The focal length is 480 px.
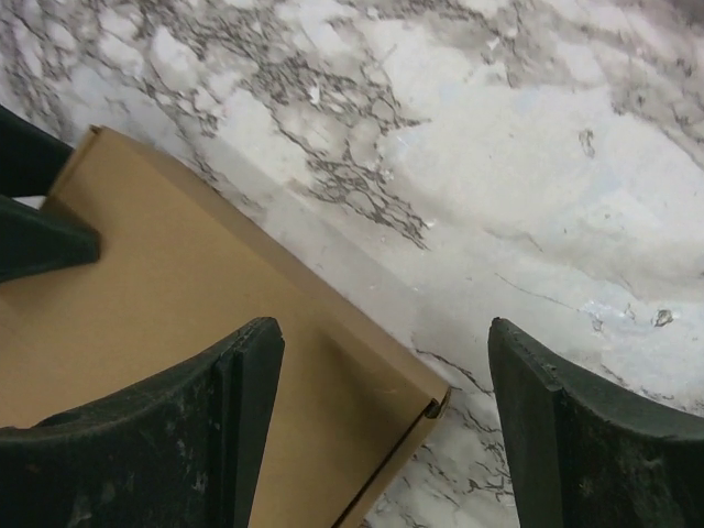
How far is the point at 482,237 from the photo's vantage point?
206 millimetres

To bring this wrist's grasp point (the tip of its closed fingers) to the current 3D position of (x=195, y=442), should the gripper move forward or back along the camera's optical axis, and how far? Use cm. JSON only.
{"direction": "back", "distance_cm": 6.0}

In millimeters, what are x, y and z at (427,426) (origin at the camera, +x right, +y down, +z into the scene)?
(26, 56, 161)

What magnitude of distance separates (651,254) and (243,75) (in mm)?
208

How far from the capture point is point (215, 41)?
0.252 m

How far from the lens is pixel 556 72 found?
199mm

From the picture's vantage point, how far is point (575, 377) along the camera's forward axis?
89 millimetres

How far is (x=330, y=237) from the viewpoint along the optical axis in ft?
0.746

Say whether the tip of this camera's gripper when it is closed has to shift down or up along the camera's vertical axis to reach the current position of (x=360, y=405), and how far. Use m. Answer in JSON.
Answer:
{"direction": "down", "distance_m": 0.029}

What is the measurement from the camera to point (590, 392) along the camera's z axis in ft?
0.265

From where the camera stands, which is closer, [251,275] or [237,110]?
[251,275]

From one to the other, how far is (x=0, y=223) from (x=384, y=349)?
14.2cm

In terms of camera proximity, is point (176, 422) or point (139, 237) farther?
point (139, 237)

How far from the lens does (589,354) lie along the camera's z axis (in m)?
0.190

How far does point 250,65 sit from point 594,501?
24.1cm

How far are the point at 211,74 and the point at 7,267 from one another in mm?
130

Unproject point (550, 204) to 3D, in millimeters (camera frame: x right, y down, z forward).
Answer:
(85, -26, 197)

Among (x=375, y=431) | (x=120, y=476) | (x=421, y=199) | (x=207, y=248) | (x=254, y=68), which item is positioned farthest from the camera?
(x=254, y=68)

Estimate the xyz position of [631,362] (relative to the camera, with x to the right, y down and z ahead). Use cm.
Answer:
(11.5, 4.0, 18.4)

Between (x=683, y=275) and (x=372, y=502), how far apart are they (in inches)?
5.91

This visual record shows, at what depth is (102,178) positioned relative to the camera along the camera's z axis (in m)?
0.204

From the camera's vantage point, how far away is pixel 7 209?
0.176 meters

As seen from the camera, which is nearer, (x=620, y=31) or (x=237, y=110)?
(x=620, y=31)

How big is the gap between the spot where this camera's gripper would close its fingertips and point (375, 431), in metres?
0.041

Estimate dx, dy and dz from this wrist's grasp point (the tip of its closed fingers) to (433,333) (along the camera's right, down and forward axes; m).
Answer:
(0.027, 0.011, 0.061)

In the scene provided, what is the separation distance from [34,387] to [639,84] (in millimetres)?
281

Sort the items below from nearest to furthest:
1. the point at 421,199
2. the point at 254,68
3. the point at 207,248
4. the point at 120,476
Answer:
the point at 120,476 < the point at 207,248 < the point at 421,199 < the point at 254,68
